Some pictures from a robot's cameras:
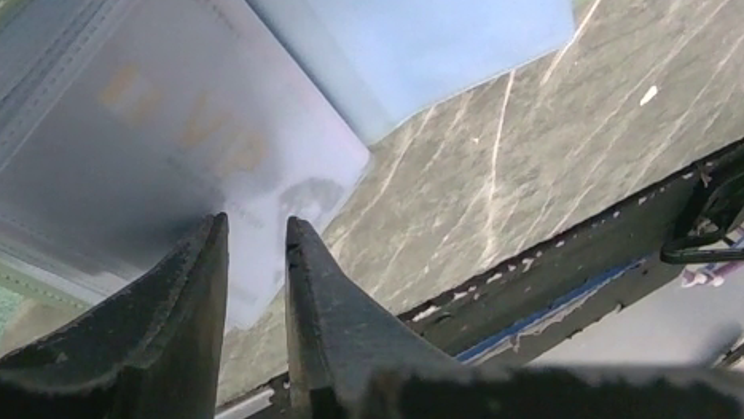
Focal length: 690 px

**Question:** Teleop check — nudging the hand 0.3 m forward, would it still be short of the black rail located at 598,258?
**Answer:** no

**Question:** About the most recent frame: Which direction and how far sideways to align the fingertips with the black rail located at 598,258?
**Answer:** right 0.178 m

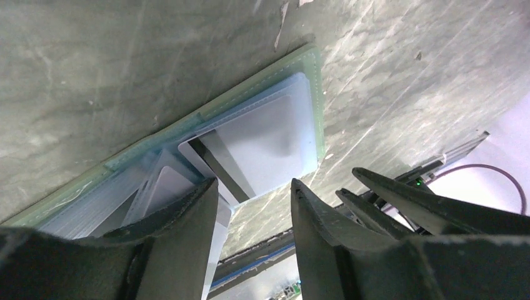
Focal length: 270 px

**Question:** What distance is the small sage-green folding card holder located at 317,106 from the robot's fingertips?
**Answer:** 0.058 m

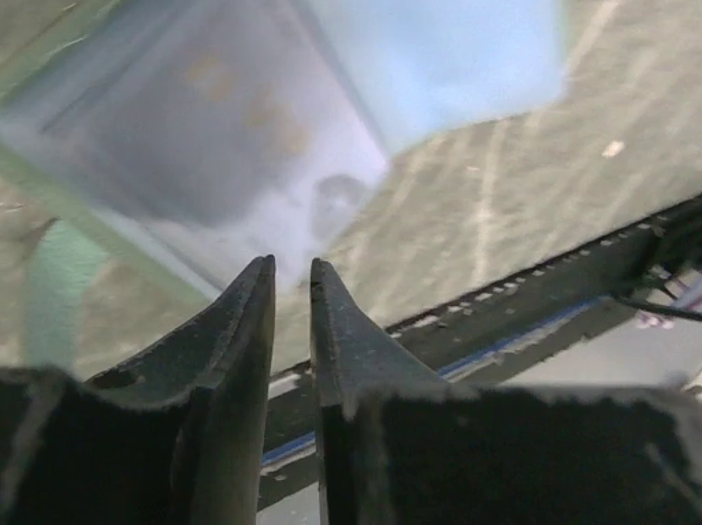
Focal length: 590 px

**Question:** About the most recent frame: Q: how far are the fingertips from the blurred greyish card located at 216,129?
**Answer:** 0.040 m

